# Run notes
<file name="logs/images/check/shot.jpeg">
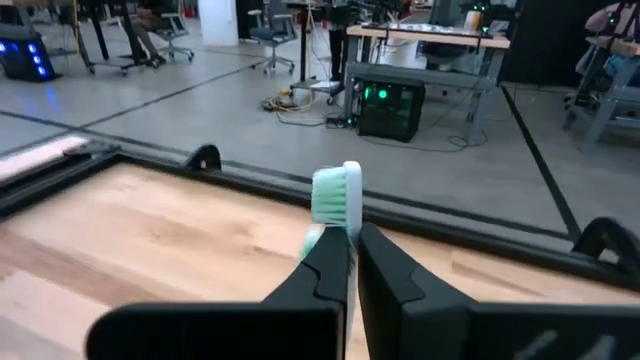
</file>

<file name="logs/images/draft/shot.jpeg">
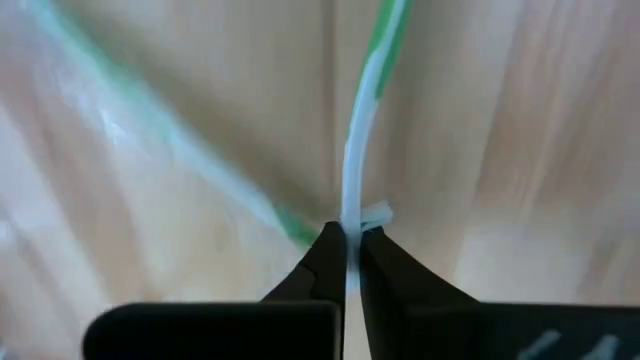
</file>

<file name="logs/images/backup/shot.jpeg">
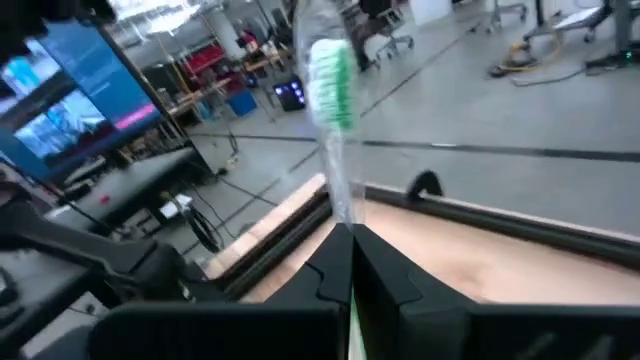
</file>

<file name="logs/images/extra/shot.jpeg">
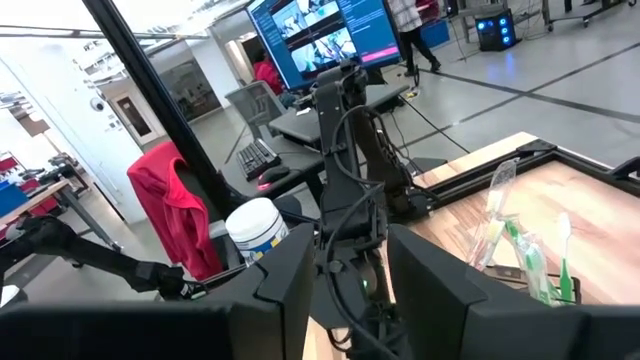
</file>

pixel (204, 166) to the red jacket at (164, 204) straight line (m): 0.82
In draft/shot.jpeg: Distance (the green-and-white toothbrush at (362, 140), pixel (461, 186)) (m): 0.03
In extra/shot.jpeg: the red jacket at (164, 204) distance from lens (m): 1.36
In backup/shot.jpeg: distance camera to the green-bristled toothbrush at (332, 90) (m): 0.11
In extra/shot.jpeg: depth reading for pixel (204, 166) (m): 0.67
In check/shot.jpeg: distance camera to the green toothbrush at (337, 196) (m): 0.11
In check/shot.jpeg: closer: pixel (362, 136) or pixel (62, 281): pixel (62, 281)
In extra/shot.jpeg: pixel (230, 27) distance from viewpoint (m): 4.96
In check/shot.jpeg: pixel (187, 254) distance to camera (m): 0.38
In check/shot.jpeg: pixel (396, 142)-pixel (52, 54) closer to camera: pixel (396, 142)
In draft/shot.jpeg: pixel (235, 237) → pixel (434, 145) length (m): 0.09
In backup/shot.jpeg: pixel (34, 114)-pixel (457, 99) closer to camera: pixel (34, 114)
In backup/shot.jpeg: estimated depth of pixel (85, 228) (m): 0.81
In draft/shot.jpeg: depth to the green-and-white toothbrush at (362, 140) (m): 0.10
